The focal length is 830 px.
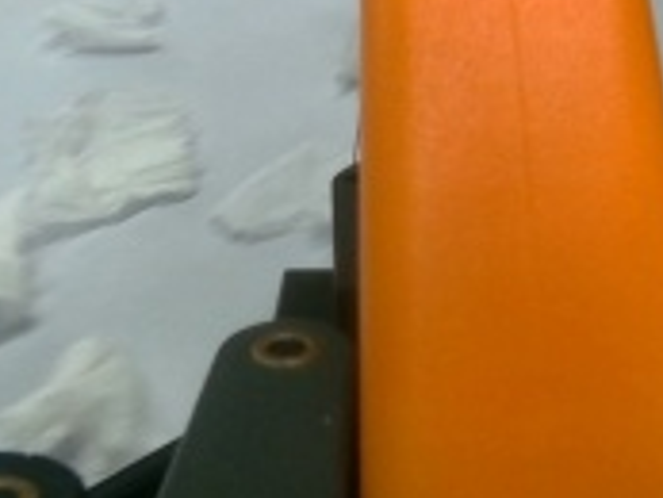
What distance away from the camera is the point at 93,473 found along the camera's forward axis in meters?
0.20

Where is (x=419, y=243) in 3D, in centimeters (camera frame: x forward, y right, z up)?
(7.3, 0.8, 0.0)

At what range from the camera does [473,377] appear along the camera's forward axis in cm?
6.7

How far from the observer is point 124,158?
263 millimetres

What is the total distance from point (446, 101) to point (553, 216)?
1.5 cm

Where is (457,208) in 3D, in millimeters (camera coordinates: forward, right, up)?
(74, 11, 4)

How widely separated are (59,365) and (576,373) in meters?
0.18

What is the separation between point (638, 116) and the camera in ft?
0.25

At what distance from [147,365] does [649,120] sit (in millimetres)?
168

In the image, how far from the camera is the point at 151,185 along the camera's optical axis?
0.26 meters

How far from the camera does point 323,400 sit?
0.08m

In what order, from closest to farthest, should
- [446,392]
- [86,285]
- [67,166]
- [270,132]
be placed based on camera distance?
1. [446,392]
2. [86,285]
3. [67,166]
4. [270,132]

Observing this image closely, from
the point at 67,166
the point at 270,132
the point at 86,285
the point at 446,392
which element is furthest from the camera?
the point at 270,132

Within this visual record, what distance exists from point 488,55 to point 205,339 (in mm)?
160

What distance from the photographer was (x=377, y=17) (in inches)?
3.34

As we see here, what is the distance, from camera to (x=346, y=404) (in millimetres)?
76

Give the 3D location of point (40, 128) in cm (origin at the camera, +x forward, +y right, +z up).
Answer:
(26.7, -8.9, 3.7)

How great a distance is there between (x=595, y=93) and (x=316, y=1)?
0.28m

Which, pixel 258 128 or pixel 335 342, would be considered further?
pixel 258 128

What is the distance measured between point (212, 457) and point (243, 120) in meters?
0.23

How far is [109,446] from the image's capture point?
203 millimetres

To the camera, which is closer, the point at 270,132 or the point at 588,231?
the point at 588,231

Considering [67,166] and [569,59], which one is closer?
[569,59]
